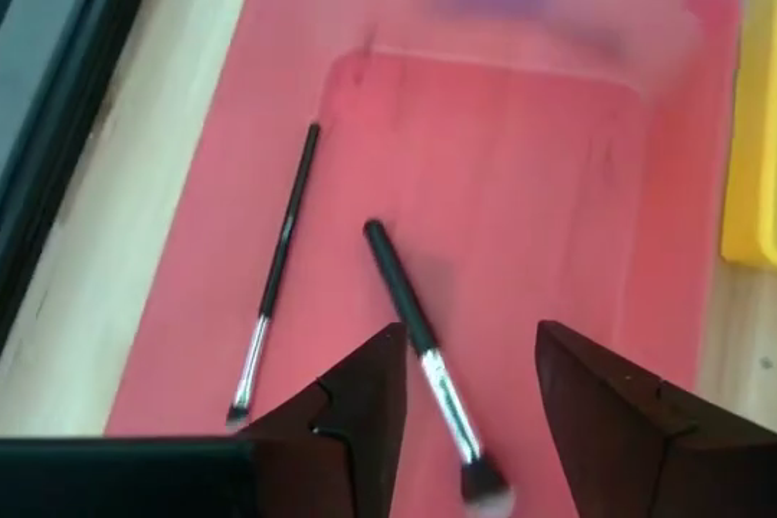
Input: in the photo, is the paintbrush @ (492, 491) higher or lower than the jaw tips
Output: lower
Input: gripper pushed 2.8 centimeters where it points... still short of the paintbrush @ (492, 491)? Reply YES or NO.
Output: YES
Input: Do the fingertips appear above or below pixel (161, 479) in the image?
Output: above
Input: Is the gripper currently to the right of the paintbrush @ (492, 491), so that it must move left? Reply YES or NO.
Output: NO
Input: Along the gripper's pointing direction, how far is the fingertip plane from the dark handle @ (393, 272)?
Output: approximately 4.1 inches
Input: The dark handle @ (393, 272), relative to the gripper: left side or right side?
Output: left
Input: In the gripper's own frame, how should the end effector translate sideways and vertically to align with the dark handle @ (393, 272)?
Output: left by 1.2 inches; down by 0.9 inches
